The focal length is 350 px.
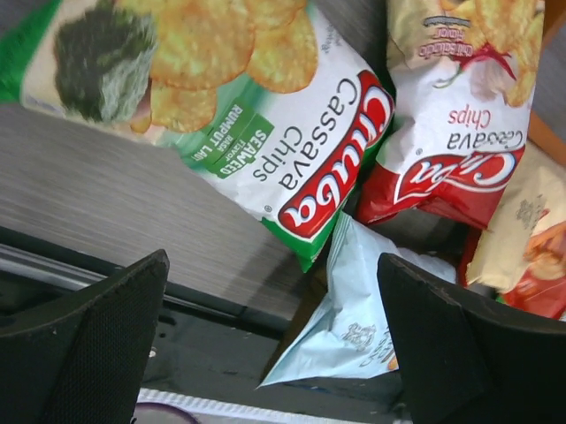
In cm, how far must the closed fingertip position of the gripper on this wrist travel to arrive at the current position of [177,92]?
10.0

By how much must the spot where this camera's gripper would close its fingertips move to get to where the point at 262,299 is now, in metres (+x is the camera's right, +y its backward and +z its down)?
(-0.020, -0.228, 0.075)

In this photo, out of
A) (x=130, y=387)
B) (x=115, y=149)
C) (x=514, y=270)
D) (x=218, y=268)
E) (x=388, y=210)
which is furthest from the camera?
(x=514, y=270)

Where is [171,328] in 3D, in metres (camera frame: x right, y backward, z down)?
(-0.114, -0.350, 0.116)

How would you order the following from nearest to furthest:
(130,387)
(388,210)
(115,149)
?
1. (130,387)
2. (115,149)
3. (388,210)

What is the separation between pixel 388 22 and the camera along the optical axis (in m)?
0.26

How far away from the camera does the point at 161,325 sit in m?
0.34

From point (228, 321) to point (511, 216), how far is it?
1.077ft

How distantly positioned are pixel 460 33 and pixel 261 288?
0.934 feet

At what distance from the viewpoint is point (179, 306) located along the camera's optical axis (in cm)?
35.1

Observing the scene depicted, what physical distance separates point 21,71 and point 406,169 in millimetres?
251

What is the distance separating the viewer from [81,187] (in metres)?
0.27

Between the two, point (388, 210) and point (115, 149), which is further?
point (388, 210)

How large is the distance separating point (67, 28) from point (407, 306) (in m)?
0.19

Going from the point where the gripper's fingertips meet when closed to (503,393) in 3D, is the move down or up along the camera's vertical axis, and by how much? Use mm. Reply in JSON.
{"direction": "down", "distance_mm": 18}

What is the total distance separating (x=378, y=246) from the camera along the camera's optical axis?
290mm

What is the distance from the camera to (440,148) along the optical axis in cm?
26.8

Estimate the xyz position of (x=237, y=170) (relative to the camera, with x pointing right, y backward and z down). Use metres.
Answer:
(-0.029, -0.214, -0.027)

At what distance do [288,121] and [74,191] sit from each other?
0.18 meters

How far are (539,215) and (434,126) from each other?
245 millimetres

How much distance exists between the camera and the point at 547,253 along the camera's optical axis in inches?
17.71

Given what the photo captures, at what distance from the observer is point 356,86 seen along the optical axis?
23.4cm

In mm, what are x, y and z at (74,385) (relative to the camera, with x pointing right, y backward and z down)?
(-48, -79, 40)

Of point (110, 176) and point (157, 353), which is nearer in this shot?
point (110, 176)

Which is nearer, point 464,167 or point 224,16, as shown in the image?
point 224,16

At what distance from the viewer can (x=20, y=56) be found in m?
0.16

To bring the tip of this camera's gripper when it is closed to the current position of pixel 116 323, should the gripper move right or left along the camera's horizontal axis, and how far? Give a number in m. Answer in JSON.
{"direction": "left", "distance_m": 0.045}
